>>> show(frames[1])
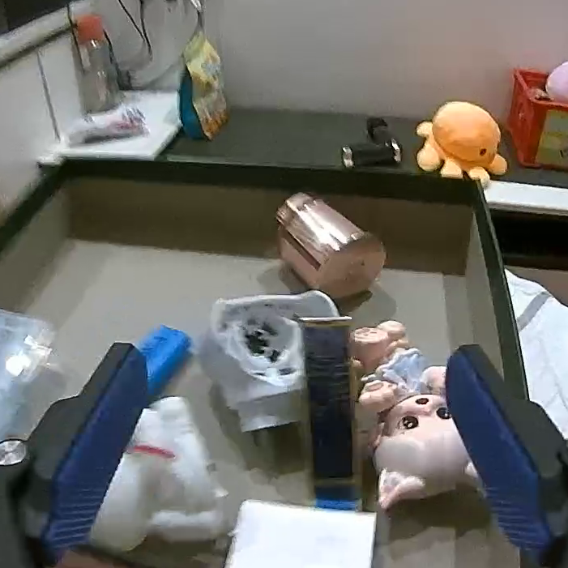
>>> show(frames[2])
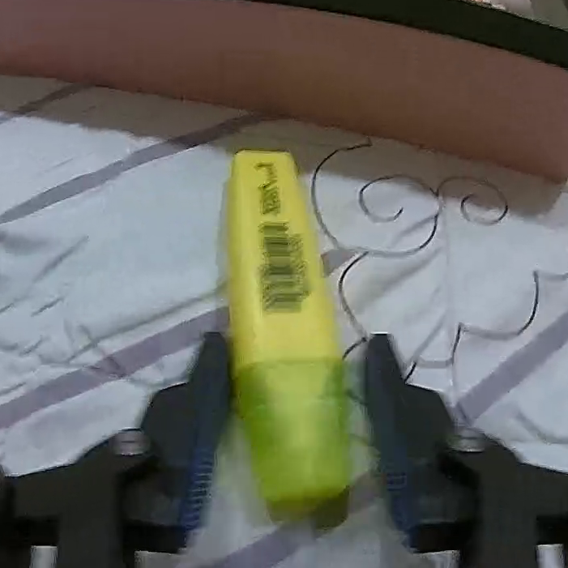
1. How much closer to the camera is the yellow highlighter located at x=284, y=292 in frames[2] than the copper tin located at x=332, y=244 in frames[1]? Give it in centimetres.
13.4
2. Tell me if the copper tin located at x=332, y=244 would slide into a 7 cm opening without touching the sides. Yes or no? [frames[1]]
yes
